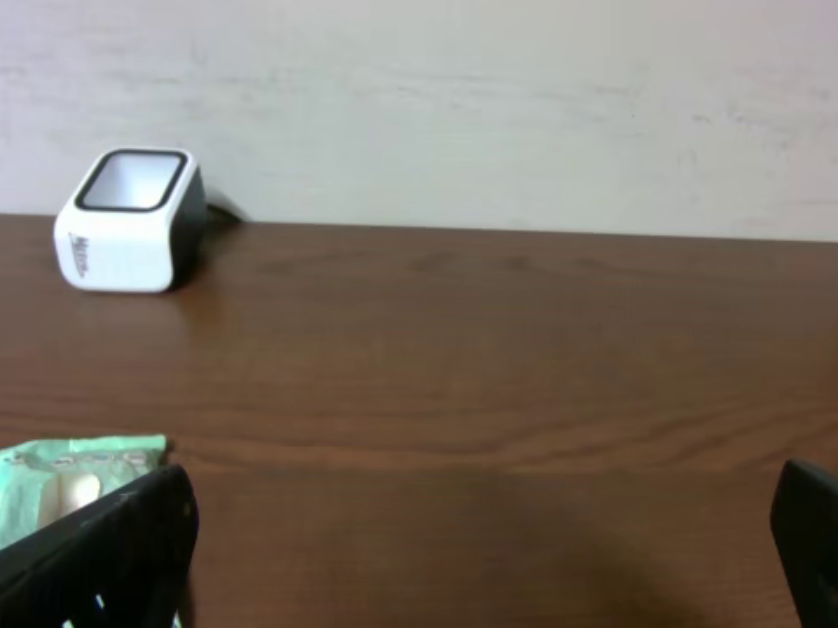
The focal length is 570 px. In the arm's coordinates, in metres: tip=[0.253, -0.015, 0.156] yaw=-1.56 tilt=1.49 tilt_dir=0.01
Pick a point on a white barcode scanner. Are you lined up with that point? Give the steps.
White barcode scanner: pixel (130, 224)
Where the gripper would land if lowered straight down: below the image
Gap right in the image ≈ -0.258 m
Gap up in the image ≈ 0.329 m
Image right, in the arm's axes = (cos(yaw), sin(yaw)) = (cos(-1.56), sin(-1.56)) = (0.011, -1.000)
Image up, in the arm's axes = (-sin(yaw), cos(yaw)) = (1.000, 0.011)
Move = gap right · image right + gap up · image up = -0.258 · (0.011, -1.000) + 0.329 · (1.000, 0.011) = (0.326, 0.262) m
Goal = tip + move = (0.253, -0.015) + (0.326, 0.262) = (0.579, 0.247) m
Distance to move = √(0.326² + 0.262²) = 0.418 m
Lined up (within 0.02 m)? 0.418 ≥ 0.02, so no
